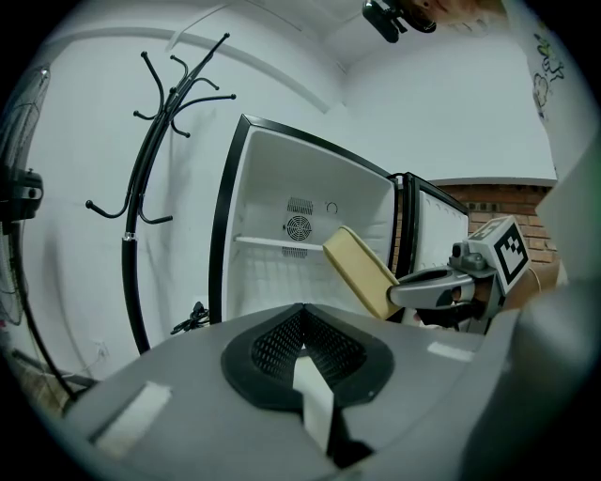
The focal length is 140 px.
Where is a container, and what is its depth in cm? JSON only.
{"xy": [362, 273], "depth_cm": 18.0}
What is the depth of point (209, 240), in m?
0.530
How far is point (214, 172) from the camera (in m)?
0.531
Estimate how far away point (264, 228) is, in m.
0.417
